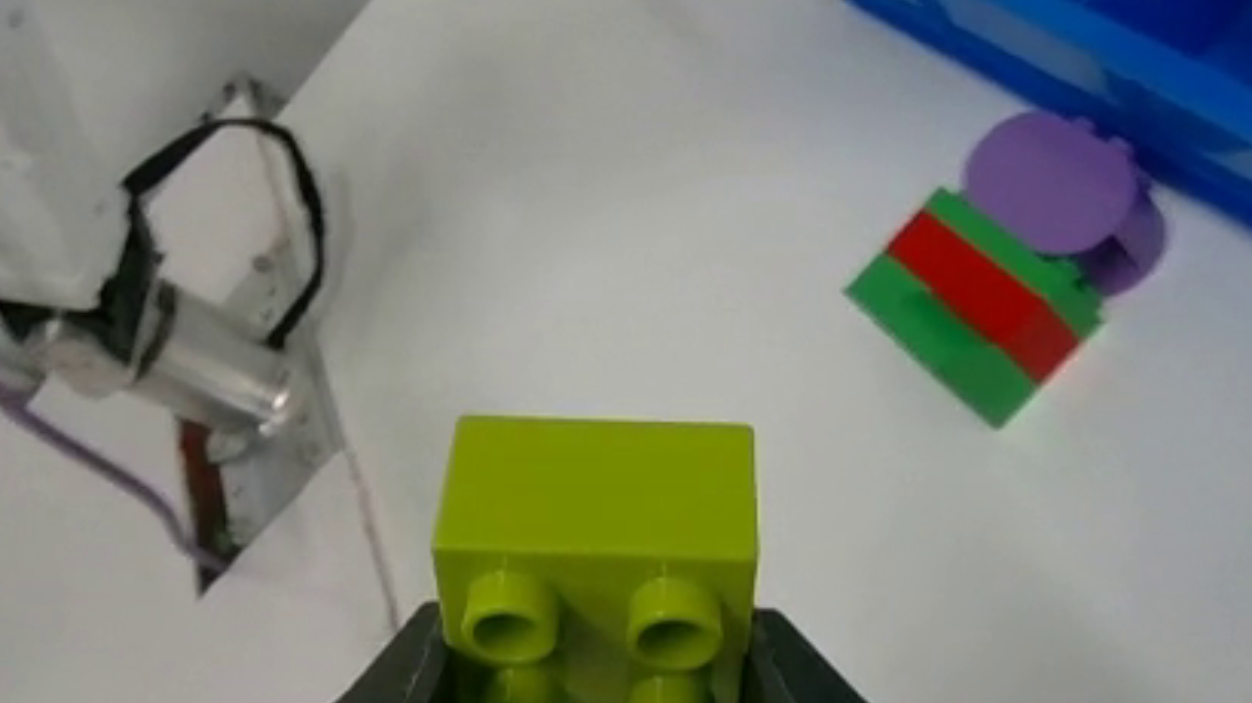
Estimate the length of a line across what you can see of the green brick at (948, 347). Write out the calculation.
Real size ≈ 6.9 cm
Endpoints: (861, 272), (1018, 408)
Size in pixels = √((1018 − 861)² + (408 − 272)²) = 208 px
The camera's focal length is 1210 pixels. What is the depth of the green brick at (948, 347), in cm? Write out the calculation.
Distance from the camera = focal length × real size / size in pixels = 1210 × 6.9 / 208 = 40.1 cm
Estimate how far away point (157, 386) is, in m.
0.647
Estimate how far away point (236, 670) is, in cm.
61.7
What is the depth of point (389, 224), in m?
0.689
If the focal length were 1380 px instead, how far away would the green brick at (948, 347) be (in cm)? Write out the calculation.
Distance from the camera = focal length × real size / size in pixels = 1380 × 6.9 / 208 = 45.8 cm
